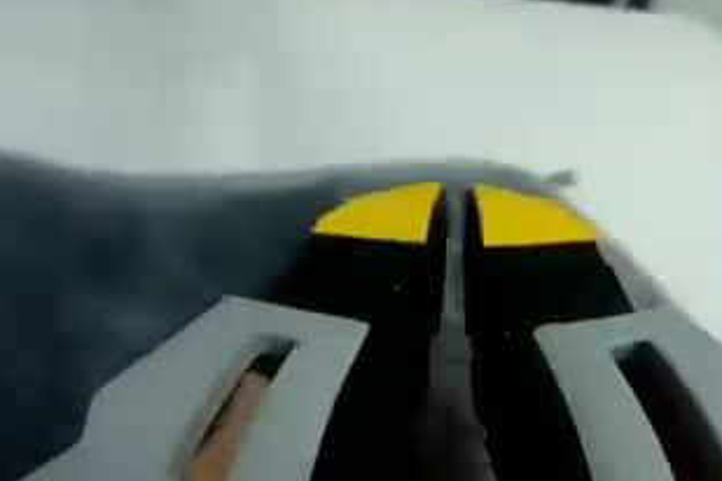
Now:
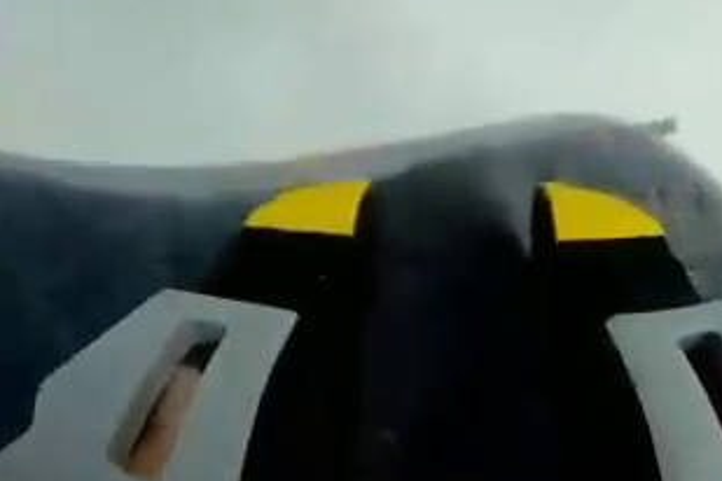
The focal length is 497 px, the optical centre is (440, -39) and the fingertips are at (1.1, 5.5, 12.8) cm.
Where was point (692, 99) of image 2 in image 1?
[615, 160]
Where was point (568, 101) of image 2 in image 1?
[498, 153]
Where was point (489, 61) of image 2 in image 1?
[442, 119]
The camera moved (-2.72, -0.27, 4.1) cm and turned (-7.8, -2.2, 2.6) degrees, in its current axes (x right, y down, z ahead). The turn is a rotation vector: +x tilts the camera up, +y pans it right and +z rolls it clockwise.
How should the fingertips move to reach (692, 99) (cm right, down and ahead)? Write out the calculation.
Same point in image 1: (615, 160)
Lens distortion: too large to triangulate
Depth ≈ 27.6 cm
Right of the camera ≈ 15.9 cm
Down from the camera ≈ 8.7 cm
Offset = (right, down, depth) - fingertips = (15.9, 8.7, 27.6) - (1.1, 5.5, 12.8) = (14.8, 3.2, 14.8) cm
If I closed now, would that point be between the fingertips? no
